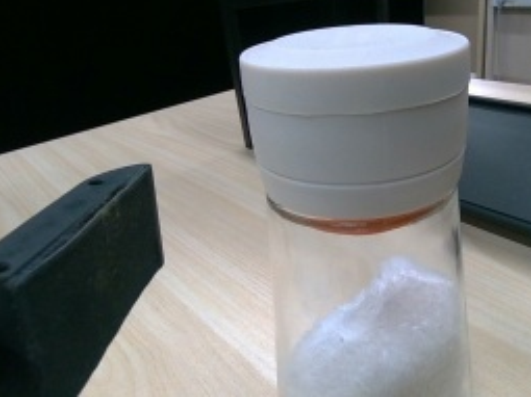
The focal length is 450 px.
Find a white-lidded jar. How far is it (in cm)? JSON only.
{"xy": [355, 90], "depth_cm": 9.6}
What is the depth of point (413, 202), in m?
0.11
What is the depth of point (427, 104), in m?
0.10
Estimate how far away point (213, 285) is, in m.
0.27
